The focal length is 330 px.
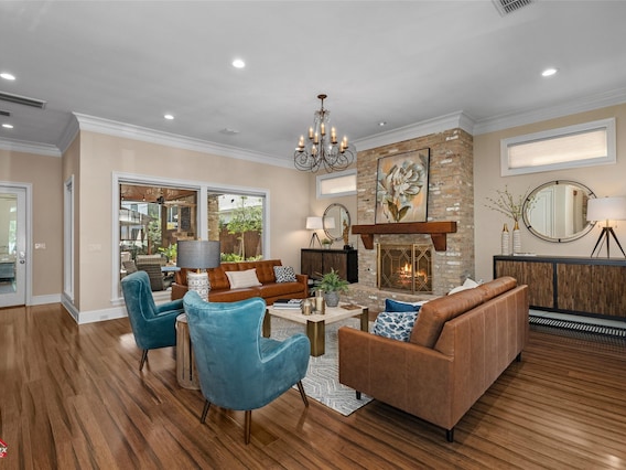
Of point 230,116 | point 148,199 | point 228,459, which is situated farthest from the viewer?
point 148,199

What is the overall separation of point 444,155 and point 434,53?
2210 millimetres

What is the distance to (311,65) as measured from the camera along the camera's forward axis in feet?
11.6

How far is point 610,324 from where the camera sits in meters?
4.49

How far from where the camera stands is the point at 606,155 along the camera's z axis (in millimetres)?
4488

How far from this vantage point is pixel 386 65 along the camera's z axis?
11.8 ft

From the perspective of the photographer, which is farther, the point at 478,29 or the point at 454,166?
the point at 454,166

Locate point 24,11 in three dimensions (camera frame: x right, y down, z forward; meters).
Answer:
(-2.38, -1.84, 2.62)

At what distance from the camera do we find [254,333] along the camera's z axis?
206 centimetres

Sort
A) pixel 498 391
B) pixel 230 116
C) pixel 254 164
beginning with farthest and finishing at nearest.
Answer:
1. pixel 254 164
2. pixel 230 116
3. pixel 498 391

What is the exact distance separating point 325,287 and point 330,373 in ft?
3.70

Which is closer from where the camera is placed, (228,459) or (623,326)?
(228,459)

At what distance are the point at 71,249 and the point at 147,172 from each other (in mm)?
2079

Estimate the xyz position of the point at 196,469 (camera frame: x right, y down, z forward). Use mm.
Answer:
(-680, 1367, 1879)

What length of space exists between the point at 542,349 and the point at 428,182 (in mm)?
2859

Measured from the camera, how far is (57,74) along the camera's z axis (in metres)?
3.62

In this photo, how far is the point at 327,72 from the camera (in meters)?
3.70

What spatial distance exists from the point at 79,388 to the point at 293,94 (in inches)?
155

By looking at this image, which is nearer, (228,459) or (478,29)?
(228,459)

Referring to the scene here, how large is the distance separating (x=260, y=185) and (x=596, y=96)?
228 inches

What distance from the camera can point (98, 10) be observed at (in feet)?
8.62

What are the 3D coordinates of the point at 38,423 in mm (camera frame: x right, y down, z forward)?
(-2016, 1376, 2325)

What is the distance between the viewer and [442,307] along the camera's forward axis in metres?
2.23
